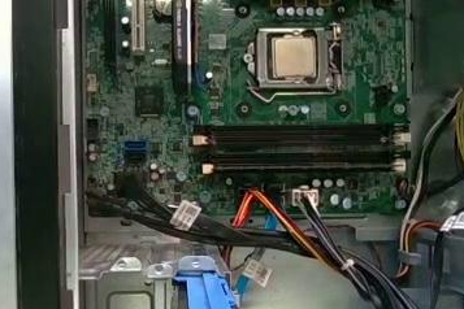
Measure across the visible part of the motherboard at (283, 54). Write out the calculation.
True span ≈ 24.3 cm
Edge pixels: (85, 54), (406, 54)
Apparent span = 406 - 85 = 321 px
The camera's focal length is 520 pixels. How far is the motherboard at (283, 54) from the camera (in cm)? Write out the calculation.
Depth = focal length * true span / apparent span = 520 * 24.3 / 321 = 39.4 cm
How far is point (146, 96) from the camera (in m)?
0.384
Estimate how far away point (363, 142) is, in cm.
38.4
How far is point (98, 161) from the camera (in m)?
0.383
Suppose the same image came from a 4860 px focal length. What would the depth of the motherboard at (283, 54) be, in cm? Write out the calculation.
Depth = focal length * true span / apparent span = 4860 * 24.3 / 321 = 367.9 cm
